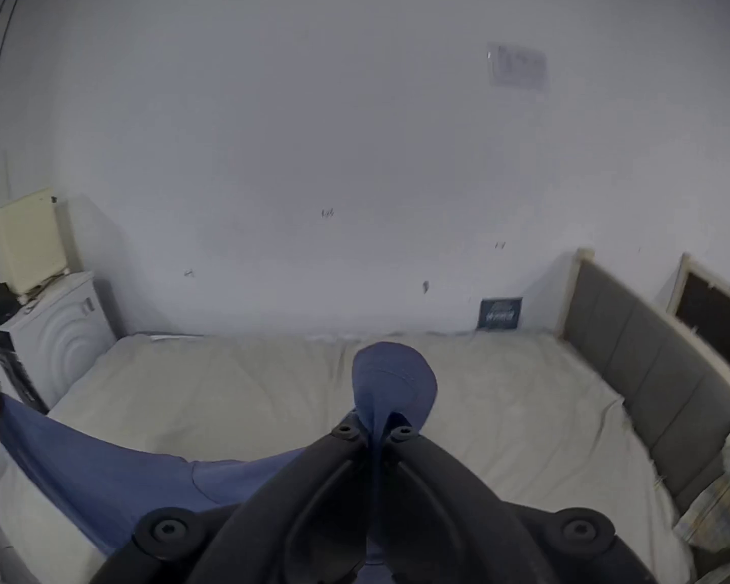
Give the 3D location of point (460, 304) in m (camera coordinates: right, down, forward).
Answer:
(0.368, 0.049, 1.066)

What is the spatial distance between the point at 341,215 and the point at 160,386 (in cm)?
87.7

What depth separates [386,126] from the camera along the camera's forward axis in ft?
2.700

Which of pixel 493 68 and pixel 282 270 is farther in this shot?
pixel 282 270

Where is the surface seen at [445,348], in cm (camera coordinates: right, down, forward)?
(28.1, 20.0, 97.6)

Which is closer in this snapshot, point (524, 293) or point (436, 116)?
point (436, 116)

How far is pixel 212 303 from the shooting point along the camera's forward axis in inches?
45.30

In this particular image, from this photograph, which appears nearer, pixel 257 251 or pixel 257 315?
pixel 257 251

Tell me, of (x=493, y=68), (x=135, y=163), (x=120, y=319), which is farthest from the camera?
(x=120, y=319)

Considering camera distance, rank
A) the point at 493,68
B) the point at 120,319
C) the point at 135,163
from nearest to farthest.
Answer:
the point at 493,68 → the point at 135,163 → the point at 120,319

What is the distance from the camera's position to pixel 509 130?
784mm

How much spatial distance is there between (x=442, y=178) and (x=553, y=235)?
485 mm

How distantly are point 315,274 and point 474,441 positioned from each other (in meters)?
0.766

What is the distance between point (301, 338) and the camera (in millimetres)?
1075

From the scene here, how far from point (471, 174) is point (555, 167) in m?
0.331

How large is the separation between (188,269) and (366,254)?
77.1 cm

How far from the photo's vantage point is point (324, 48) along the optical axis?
0.714 metres

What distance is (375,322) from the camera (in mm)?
1123

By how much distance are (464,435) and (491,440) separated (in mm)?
71

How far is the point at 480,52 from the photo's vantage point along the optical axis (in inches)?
26.57

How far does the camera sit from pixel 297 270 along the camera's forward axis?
1.058 meters

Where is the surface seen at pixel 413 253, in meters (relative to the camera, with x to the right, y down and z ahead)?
(0.169, -0.136, 0.999)

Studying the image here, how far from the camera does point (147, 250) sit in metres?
1.074
